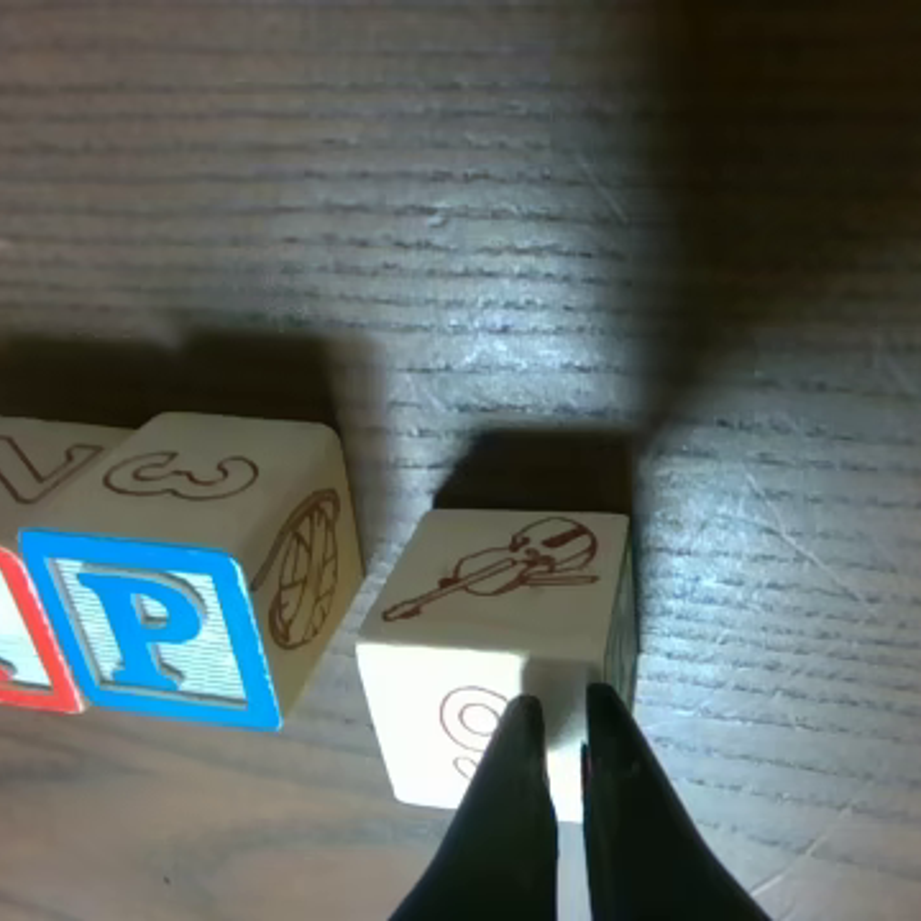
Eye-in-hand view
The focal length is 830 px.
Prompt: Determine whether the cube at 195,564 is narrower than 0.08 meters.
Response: Yes.

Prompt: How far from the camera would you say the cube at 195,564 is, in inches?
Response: 3.8 inches.

